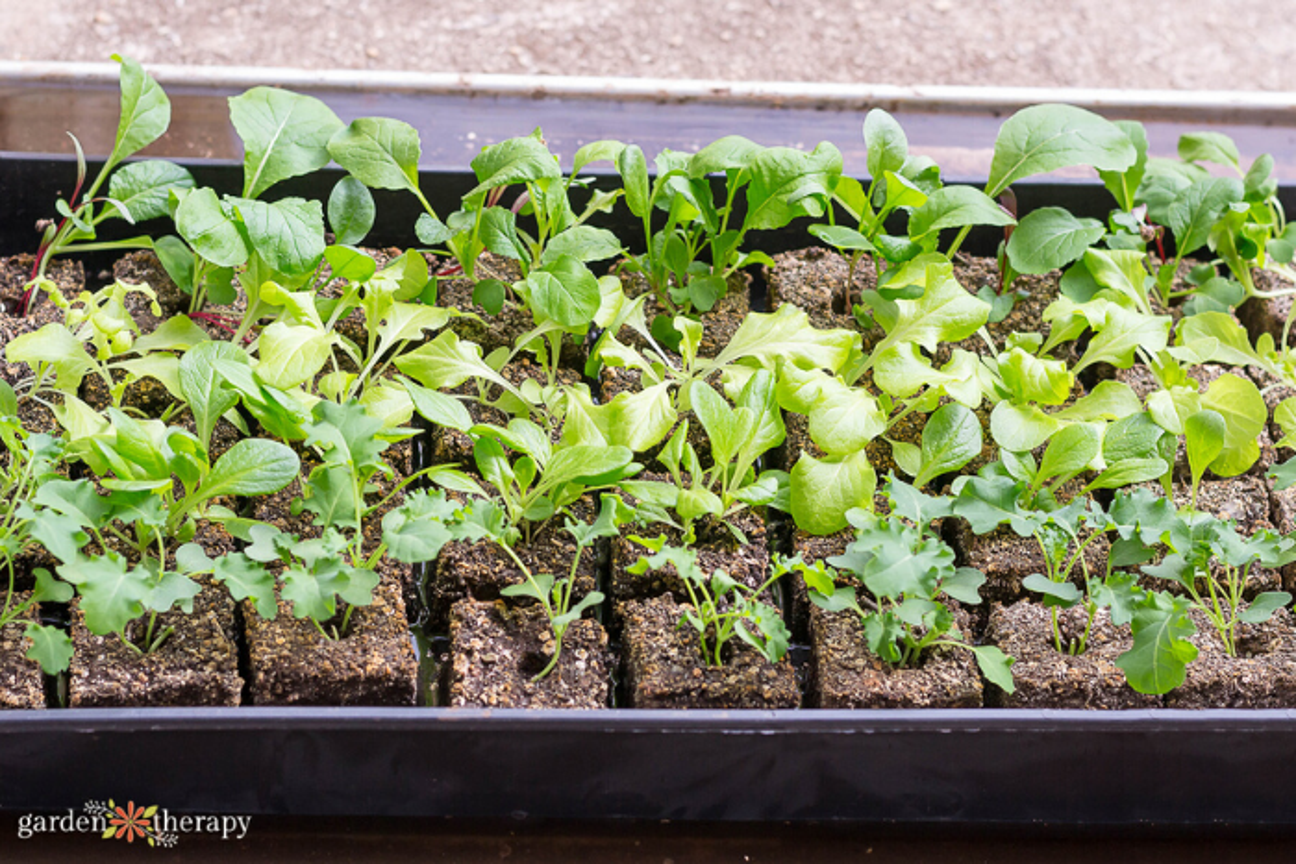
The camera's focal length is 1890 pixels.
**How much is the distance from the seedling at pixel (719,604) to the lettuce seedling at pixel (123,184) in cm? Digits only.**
24.2

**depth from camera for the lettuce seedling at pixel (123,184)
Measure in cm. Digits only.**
61.9

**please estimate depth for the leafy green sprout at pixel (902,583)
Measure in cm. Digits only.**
53.0

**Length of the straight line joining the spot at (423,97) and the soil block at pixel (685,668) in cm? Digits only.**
30.1

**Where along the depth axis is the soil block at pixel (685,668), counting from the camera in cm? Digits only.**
54.6

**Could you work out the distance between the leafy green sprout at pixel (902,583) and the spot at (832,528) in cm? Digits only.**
4.4

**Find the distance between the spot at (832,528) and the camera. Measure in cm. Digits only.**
56.8

